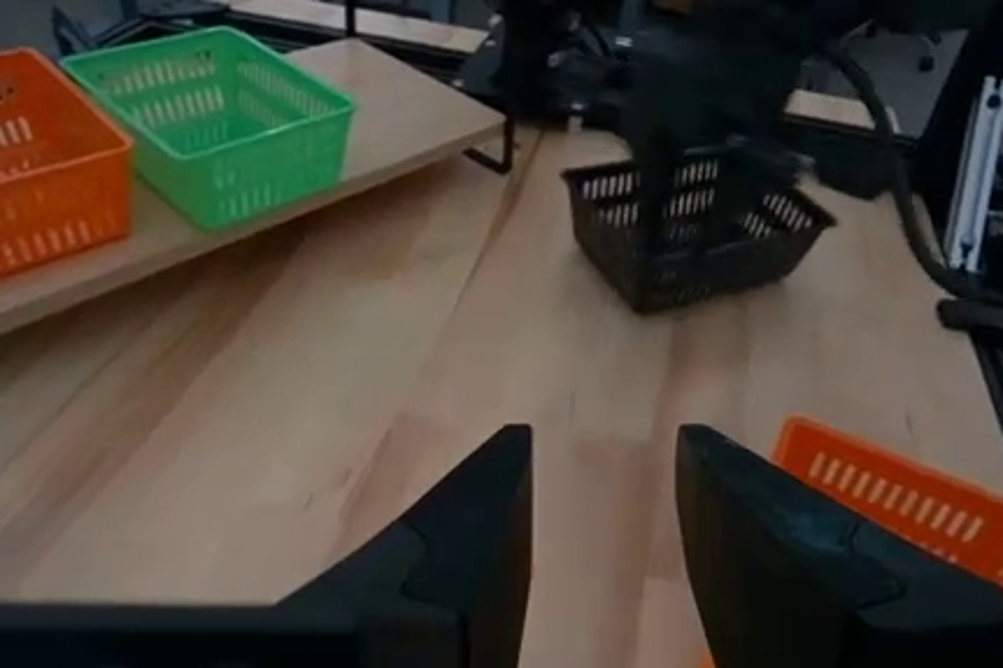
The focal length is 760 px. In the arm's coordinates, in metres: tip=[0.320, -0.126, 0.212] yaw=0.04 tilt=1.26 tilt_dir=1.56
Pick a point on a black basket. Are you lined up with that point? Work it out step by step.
Black basket: pixel (666, 278)
Where the gripper would land if lowered straight down: below the picture
Error right in the picture ≈ 0.091 m
Error up in the picture ≈ 0.315 m
Picture right, in the arm's axes = (cos(yaw), sin(yaw)) = (cos(0.04), sin(0.04)) = (0.999, 0.040)
Picture up, in the arm's axes = (-sin(yaw), cos(yaw)) = (-0.040, 0.999)
Move = error right × picture right + error up × picture up = 0.091 × (0.999, 0.040) + 0.315 × (-0.040, 0.999) = (0.078, 0.318) m
Goal = tip + move = (0.320, -0.126) + (0.078, 0.318) = (0.398, 0.192) m
Length of the move = √(0.078² + 0.318²) = 0.327 m
Lined up (within 0.02 m)? 0.327 ≥ 0.02, so no
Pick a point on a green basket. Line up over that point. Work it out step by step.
Green basket: pixel (231, 166)
Where the gripper would land if lowered straight down: below the picture
Error right in the picture ≈ -0.165 m
Error up in the picture ≈ 0.307 m
Picture right, in the arm's axes = (cos(yaw), sin(yaw)) = (cos(0.04), sin(0.04)) = (0.999, 0.040)
Picture up, in the arm's axes = (-sin(yaw), cos(yaw)) = (-0.040, 0.999)
Move = error right × picture right + error up × picture up = -0.165 × (0.999, 0.040) + 0.307 × (-0.040, 0.999) = (-0.177, 0.300) m
Goal = tip + move = (0.320, -0.126) + (-0.177, 0.300) = (0.143, 0.174) m
Length of the move = √((-0.177)² + 0.300²) = 0.348 m
Already lined up (within 0.02 m)? 0.348 ≥ 0.02, so no
